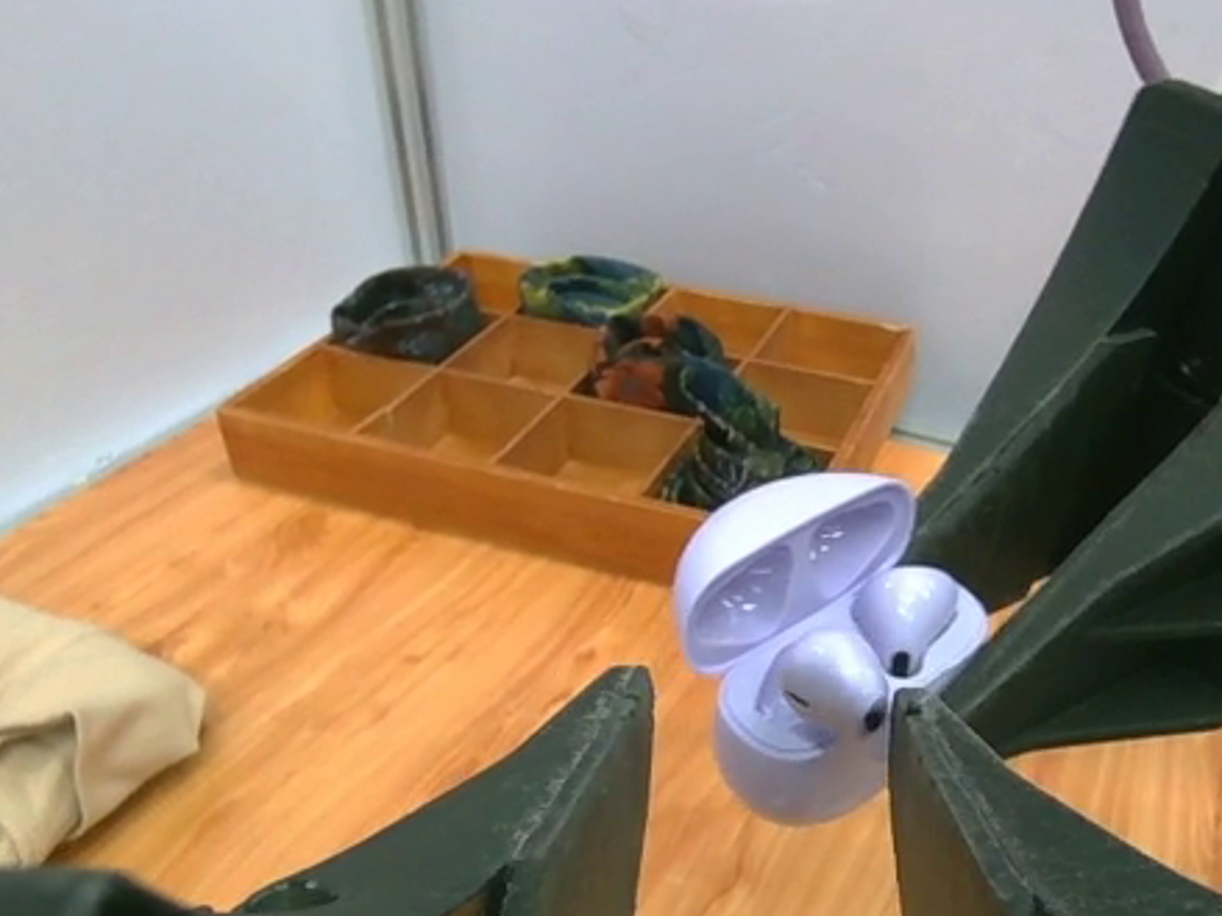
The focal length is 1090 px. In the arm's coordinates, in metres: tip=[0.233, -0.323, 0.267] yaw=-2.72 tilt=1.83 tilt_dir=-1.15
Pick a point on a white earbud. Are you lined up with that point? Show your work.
White earbud: pixel (903, 611)
Spot straight below the gripper: (762, 750)
Gap right in the picture ≈ 0.021 m
Gap up in the picture ≈ 0.018 m
Picture right, in the arm's axes = (cos(yaw), sin(yaw)) = (cos(-2.72), sin(-2.72)) = (-0.912, -0.409)
Picture up, in the arm's axes = (-sin(yaw), cos(yaw)) = (0.409, -0.912)
Move = gap right · picture right + gap up · picture up = 0.021 · (-0.912, -0.409) + 0.018 · (0.409, -0.912) = (-0.012, -0.025) m
New position = tip + move = (0.233, -0.323) + (-0.012, -0.025) = (0.221, -0.348) m
Length of the move = √((-0.012)² + (-0.025)²) = 0.028 m
Lined up (within 0.02 m)? 0.028 ≥ 0.02, so no
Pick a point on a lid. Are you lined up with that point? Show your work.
Lid: pixel (791, 544)
Spot straight below the gripper: (762, 750)
Gap right in the picture ≈ 0.004 m
Gap up in the picture ≈ 0.021 m
Picture right, in the arm's axes = (cos(yaw), sin(yaw)) = (cos(-2.72), sin(-2.72)) = (-0.912, -0.409)
Picture up, in the arm's axes = (-sin(yaw), cos(yaw)) = (0.409, -0.912)
Move = gap right · picture right + gap up · picture up = 0.004 · (-0.912, -0.409) + 0.021 · (0.409, -0.912) = (0.005, -0.021) m
New position = tip + move = (0.233, -0.323) + (0.005, -0.021) = (0.238, -0.344) m
Length of the move = √(0.005² + (-0.021)²) = 0.022 m
Lined up (within 0.02 m)? 0.022 ≥ 0.02, so no
